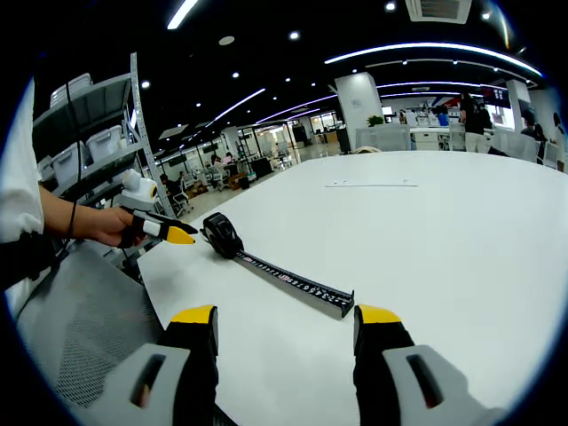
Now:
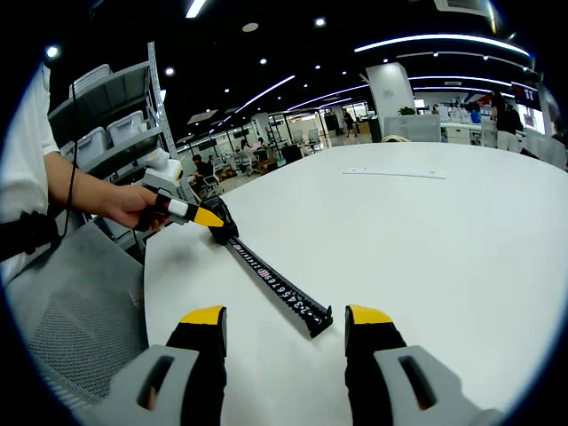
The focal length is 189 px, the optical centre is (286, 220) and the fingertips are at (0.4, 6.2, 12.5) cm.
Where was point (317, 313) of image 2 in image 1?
[343, 298]
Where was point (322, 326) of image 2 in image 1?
[348, 307]
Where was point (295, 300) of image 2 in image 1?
[321, 293]
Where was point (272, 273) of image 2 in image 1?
[293, 277]
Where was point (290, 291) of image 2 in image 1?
[314, 287]
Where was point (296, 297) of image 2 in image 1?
[321, 291]
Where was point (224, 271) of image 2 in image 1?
[240, 281]
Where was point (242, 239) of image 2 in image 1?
[248, 251]
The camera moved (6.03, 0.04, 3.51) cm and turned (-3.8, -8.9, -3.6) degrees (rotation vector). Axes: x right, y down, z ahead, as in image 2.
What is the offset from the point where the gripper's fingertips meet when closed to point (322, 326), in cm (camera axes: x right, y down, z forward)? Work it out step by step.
Match in image 1: (348, 307)
Lens distortion: too large to triangulate
Depth ≈ 13.4 cm
Right of the camera ≈ 2.9 cm
Down from the camera ≈ 8.5 cm
From the fingertips = (right, down, depth) − fingertips = (2.9, 8.5, 13.4) − (0.4, 6.2, 12.5) = (2.5, 2.3, 0.9) cm
Between the fingers? no
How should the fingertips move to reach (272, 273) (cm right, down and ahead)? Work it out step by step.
Match in image 1: (293, 277)
Lens distortion: small
Without the rotation = (293, 277) rotated by (3.8, 8.9, 3.6) degrees = (319, 266)
Parallax in x = 319 − 272 = 47 px
Pixels from centre = 319 − 286 = 33 px
Depth = (focal length × move right − pixels from centre × move ahead) / parallax = (189 × 6.03 − 33 × 3.51) / 47 = (1139.67 − 115.83) / 47 = 1023.84 / 47 = 21.8 cm
Right of the camera ≈ -1.6 cm
Down from the camera ≈ 6.3 cm
From the fingertips = (right, down, depth) − fingertips = (-1.6, 6.3, 21.8) − (0.4, 6.2, 12.5) = (-2.0, 0.1, 9.3) cm
Between the fingers? no
